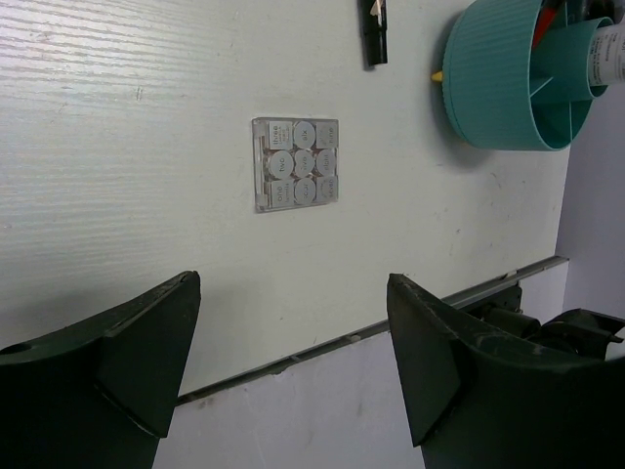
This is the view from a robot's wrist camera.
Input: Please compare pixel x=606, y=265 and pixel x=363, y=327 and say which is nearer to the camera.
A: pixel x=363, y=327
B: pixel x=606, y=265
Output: A: pixel x=363, y=327
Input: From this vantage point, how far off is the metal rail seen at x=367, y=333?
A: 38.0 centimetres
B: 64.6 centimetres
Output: A: 38.0 centimetres
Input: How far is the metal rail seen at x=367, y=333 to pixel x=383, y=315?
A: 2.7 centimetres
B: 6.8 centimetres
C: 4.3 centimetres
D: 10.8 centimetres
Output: A: 2.7 centimetres
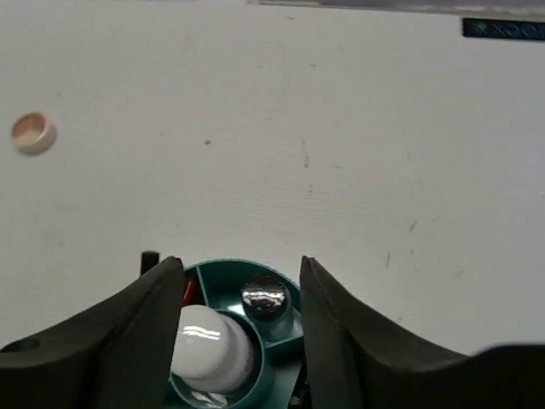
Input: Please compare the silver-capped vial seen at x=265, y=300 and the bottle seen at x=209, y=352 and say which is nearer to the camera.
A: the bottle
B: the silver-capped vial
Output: A: the bottle
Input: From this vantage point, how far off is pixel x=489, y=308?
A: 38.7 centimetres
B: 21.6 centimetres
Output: A: 38.7 centimetres
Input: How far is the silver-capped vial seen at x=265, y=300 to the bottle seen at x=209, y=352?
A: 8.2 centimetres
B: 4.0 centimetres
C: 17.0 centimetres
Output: A: 8.2 centimetres
